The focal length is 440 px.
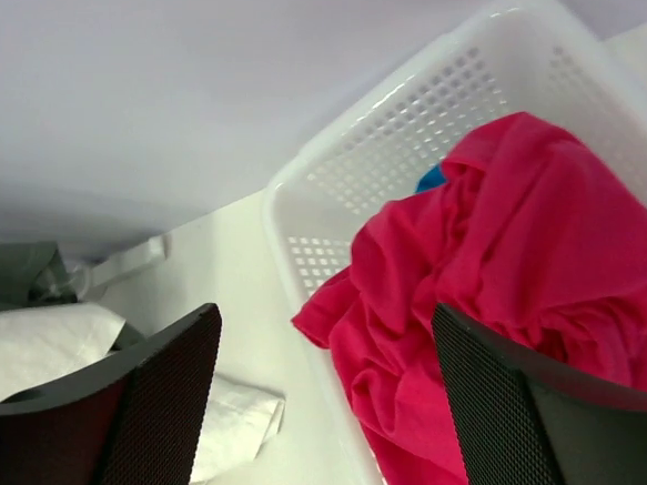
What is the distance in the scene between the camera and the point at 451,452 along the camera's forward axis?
25.3 cm

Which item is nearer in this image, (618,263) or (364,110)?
(618,263)

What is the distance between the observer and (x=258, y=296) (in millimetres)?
499

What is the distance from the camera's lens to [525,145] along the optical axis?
24.7cm

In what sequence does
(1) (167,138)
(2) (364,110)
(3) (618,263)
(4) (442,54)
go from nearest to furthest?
1. (3) (618,263)
2. (4) (442,54)
3. (2) (364,110)
4. (1) (167,138)

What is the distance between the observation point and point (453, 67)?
32.0 cm

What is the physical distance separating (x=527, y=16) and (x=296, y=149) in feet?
0.763

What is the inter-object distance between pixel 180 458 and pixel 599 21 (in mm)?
391

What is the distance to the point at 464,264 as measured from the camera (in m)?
0.246

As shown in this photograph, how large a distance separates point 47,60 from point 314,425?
14.79 inches

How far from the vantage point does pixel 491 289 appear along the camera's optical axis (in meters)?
0.235

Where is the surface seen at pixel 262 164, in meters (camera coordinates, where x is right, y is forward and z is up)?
(-0.065, 0.464, 0.082)

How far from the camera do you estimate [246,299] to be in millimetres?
507

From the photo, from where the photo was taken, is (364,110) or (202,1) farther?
(364,110)

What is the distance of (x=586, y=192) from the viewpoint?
22.8 cm

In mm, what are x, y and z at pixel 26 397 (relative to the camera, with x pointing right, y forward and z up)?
(-50, 73, -26)

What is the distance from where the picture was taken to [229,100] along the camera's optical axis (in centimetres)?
35.3

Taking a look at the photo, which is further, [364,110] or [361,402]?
[364,110]

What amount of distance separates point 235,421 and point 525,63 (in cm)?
41.6

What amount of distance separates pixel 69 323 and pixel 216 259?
0.583 feet

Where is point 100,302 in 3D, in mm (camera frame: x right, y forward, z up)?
(-344, 668, -93)

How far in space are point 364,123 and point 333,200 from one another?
79mm

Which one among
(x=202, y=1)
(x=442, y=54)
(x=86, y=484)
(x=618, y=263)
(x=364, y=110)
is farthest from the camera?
(x=364, y=110)
